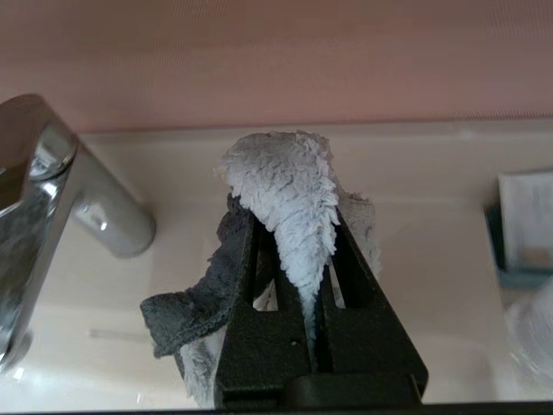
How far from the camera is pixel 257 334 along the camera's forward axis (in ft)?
0.25

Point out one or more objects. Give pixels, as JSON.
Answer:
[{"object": "towel", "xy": [288, 189]}]

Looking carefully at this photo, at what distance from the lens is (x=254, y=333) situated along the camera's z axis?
0.08 meters

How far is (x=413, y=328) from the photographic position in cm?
26.7

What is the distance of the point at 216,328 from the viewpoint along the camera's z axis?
107mm
